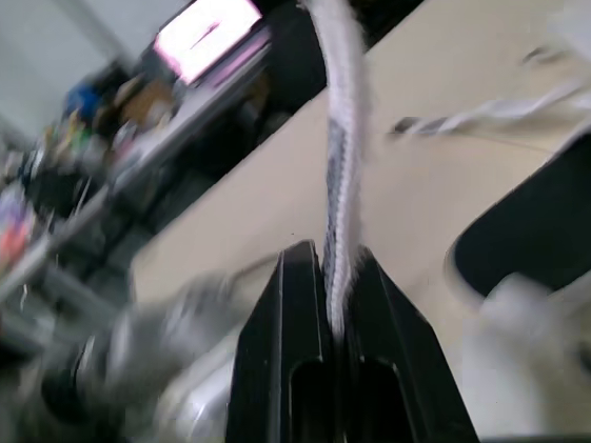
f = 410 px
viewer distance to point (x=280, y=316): 6.7 cm.
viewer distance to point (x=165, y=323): 29.6 cm.
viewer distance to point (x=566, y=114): 32.2 cm.
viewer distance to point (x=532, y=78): 38.7 cm.
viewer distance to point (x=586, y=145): 27.0 cm.
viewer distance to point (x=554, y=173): 27.1 cm.
